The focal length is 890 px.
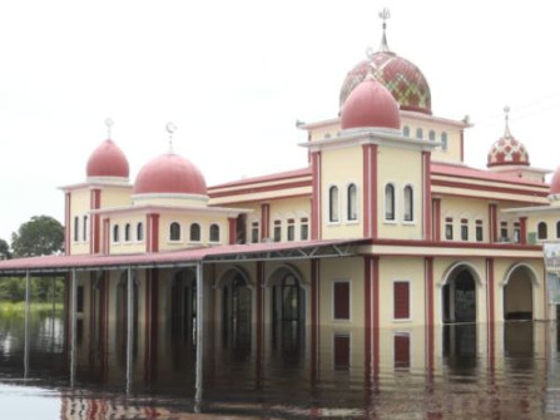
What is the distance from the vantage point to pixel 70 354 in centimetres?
2520

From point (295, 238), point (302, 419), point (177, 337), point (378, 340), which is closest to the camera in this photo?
point (302, 419)

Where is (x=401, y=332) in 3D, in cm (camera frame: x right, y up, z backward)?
(384, -389, -2801)

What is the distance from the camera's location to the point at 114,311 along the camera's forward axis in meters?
41.0

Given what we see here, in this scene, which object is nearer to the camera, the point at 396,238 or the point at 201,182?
the point at 396,238

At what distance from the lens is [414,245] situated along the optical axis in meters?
29.8

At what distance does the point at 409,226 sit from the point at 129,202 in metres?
18.2

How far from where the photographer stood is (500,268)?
111ft

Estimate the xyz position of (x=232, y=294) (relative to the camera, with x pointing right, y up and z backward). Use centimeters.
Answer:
(-207, -370, -3970)

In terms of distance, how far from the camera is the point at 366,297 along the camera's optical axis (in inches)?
1162

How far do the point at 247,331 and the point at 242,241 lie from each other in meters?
9.25

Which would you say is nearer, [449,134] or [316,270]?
[316,270]

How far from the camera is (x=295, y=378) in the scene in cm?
1772

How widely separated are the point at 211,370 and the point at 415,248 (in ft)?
39.6

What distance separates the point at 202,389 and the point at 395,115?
1792 cm

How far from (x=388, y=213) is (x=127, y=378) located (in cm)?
1473

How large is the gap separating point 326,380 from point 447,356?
500cm

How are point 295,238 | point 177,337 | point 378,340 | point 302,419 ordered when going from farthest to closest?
point 295,238
point 177,337
point 378,340
point 302,419

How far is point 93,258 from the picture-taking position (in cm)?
3206

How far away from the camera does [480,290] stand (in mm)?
33150

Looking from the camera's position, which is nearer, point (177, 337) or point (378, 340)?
point (378, 340)

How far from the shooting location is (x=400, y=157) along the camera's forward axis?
104 feet

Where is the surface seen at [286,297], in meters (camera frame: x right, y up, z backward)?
(0.29, -3.86, -39.48)
